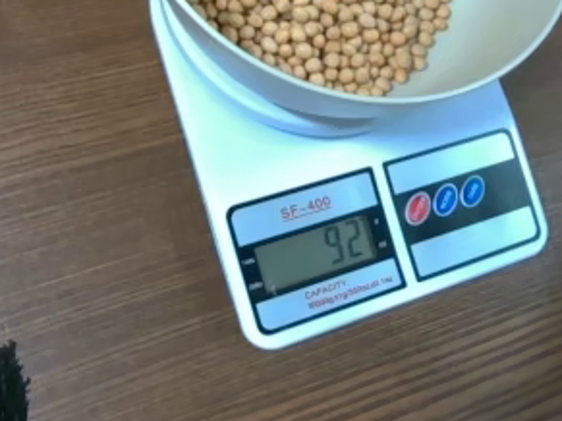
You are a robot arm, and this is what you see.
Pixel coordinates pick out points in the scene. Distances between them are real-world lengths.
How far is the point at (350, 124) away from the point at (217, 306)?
Approx. 9.7 cm.
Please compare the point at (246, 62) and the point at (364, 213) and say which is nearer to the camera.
The point at (246, 62).
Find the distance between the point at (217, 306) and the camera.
Approx. 27.6 cm.
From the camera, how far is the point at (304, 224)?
Approx. 26.9 cm.
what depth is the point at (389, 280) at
Approx. 27.5 cm.
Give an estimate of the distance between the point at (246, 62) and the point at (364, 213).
Approx. 10.5 cm.
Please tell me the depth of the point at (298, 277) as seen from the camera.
Approx. 26.7 cm.
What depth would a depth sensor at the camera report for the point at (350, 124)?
Approx. 25.4 cm.
